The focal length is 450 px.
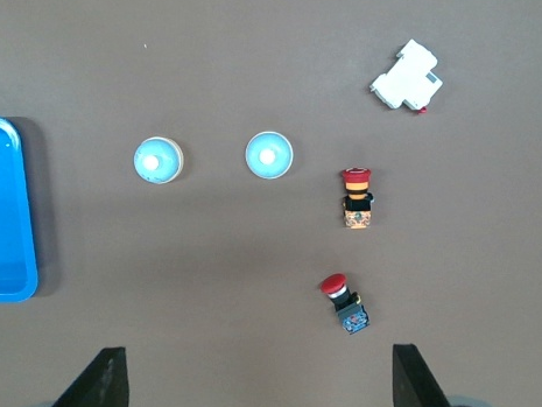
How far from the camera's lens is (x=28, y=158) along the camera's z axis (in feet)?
2.144

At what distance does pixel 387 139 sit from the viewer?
599 mm

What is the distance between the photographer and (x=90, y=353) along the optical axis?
704mm

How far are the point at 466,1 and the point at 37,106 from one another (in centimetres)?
59.5

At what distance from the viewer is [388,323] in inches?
25.53

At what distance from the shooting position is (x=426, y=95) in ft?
1.804

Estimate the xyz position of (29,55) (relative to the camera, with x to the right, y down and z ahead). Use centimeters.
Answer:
(-33.2, -20.4, 62.5)

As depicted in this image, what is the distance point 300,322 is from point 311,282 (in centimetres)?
6.3

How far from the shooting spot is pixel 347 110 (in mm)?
597

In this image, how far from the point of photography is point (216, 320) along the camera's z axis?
0.673 metres

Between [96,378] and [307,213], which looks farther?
[307,213]

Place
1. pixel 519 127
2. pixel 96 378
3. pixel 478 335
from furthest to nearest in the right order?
1. pixel 478 335
2. pixel 519 127
3. pixel 96 378

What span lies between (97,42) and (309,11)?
29.0 centimetres

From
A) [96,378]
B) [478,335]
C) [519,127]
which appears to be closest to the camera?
[96,378]

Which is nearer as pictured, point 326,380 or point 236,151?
point 236,151

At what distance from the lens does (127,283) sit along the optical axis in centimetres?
67.6

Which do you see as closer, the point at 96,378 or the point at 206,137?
the point at 96,378

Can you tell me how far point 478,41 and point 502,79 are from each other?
2.35 inches

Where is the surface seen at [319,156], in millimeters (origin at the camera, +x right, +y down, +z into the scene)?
(67, -64, 613)

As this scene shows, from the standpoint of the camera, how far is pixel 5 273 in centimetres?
68.7

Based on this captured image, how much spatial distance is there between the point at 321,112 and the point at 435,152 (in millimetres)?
163

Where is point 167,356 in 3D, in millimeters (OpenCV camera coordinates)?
(-156, 230, 692)

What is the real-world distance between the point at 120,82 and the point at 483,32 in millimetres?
486
